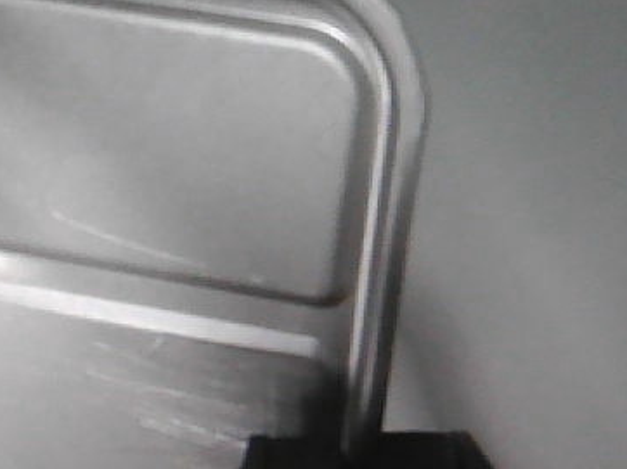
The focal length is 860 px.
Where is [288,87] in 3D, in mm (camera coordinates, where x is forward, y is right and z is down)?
(128, -4, -22)

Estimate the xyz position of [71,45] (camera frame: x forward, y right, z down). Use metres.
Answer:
(0.133, -0.036, -0.029)

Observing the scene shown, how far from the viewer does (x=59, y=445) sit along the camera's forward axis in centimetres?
14.0

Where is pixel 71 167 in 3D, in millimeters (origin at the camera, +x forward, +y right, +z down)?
(134, -37, -10)

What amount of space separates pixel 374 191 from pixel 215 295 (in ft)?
0.097

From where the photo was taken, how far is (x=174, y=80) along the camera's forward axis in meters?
0.131

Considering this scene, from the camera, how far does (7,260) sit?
0.138 metres

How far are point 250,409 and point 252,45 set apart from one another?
0.182 ft

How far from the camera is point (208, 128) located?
13.1 cm

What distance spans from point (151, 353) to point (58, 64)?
0.153ft

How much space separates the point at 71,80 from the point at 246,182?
0.031m

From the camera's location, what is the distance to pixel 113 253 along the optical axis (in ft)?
0.437

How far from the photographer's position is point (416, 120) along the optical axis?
120 mm

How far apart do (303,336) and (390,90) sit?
1.56 inches

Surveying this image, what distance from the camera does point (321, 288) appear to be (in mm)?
132

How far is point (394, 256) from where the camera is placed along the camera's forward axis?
0.123 meters

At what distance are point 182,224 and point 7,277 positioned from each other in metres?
0.030

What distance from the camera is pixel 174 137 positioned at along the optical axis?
132 millimetres
